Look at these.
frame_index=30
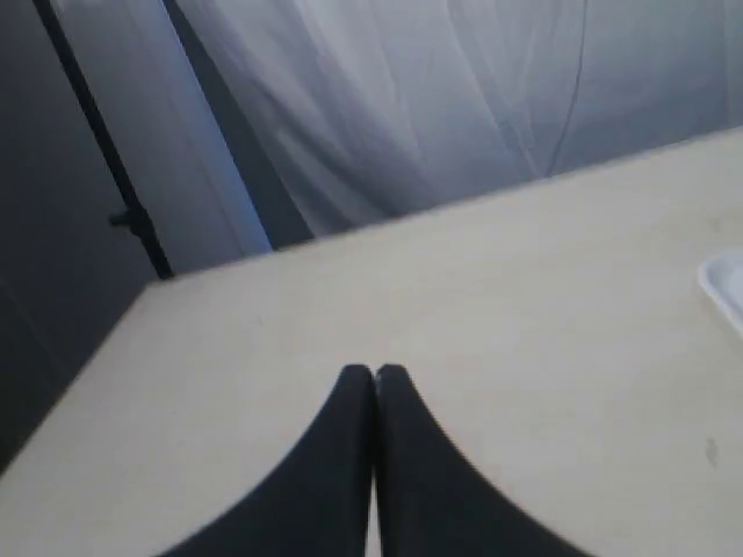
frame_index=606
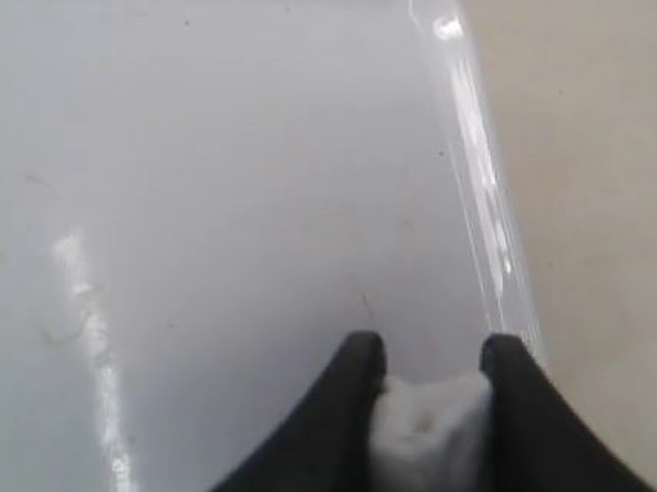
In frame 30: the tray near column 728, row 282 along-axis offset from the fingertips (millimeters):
291
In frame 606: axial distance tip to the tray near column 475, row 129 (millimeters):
168
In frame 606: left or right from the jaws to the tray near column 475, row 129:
right
